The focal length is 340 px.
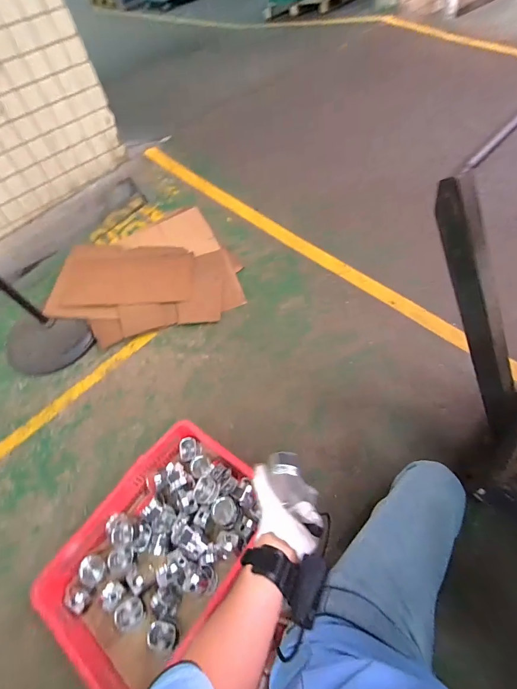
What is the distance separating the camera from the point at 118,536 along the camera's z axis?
39.80 inches

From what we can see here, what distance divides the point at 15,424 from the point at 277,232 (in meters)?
1.533

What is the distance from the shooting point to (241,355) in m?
1.438

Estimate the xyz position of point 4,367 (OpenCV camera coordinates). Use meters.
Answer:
(-1.166, 0.108, 1.562)

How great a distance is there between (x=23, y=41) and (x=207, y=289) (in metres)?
1.457

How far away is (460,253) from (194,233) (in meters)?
1.464

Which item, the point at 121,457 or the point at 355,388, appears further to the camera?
the point at 355,388

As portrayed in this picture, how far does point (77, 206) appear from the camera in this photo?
204.6 cm

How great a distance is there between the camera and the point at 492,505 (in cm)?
96.1

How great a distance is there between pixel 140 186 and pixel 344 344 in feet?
5.105

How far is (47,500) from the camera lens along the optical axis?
1.251 metres

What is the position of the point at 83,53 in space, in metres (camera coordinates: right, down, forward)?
(-0.902, -1.505, 1.757)

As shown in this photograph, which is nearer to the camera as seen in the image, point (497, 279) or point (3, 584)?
point (3, 584)

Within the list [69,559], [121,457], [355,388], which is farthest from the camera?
[355,388]

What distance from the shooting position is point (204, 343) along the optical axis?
1.485 metres

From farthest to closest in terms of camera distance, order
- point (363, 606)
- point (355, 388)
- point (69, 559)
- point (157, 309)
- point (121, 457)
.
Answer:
point (157, 309), point (355, 388), point (121, 457), point (69, 559), point (363, 606)

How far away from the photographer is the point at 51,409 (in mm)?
1401

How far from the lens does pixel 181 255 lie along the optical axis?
1729mm

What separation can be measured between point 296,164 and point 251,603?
8.599ft

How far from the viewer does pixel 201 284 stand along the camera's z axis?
1631 mm

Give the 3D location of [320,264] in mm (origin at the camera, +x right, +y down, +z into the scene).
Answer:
(302, -392, 1659)

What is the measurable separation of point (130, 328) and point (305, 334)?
792mm
